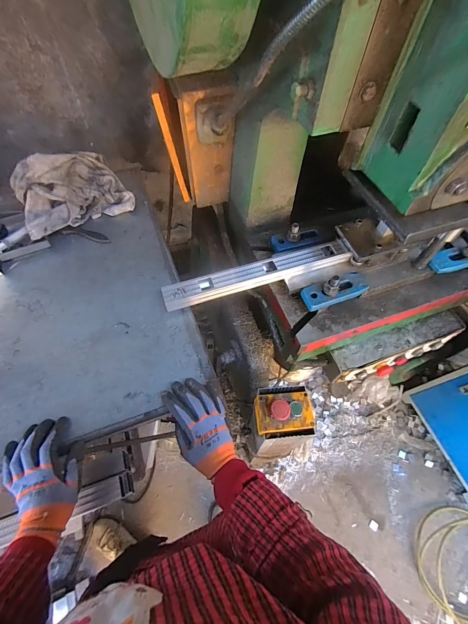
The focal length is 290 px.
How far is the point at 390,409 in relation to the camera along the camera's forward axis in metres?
1.304

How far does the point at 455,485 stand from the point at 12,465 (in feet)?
4.904

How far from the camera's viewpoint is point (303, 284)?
23.77 inches

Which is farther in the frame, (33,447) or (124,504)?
(124,504)

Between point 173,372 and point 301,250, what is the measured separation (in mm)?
369

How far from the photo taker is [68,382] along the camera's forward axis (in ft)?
1.681

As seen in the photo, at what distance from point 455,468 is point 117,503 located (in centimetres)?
135.2

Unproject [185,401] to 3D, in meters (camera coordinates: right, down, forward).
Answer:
(-0.081, 0.149, 0.481)

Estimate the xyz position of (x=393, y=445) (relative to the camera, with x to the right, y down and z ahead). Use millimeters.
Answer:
(692, 578, 1250)

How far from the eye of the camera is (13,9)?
86.9 centimetres

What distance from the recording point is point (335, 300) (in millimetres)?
588

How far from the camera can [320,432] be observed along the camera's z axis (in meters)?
1.273

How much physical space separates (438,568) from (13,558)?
4.373 feet

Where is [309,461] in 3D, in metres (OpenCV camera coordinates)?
(0.319, 0.629, 1.216)

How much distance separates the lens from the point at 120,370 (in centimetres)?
52.6

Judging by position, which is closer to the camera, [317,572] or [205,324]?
[317,572]

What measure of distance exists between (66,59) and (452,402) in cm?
184.6

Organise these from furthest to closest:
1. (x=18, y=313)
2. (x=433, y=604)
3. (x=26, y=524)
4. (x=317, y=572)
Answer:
(x=433, y=604), (x=18, y=313), (x=26, y=524), (x=317, y=572)

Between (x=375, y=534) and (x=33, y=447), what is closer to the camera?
(x=33, y=447)

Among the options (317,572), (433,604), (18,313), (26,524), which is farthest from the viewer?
(433,604)

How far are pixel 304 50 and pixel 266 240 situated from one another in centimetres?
37.2

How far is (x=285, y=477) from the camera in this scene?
118.6 centimetres

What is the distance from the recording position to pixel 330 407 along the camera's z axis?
1.314m
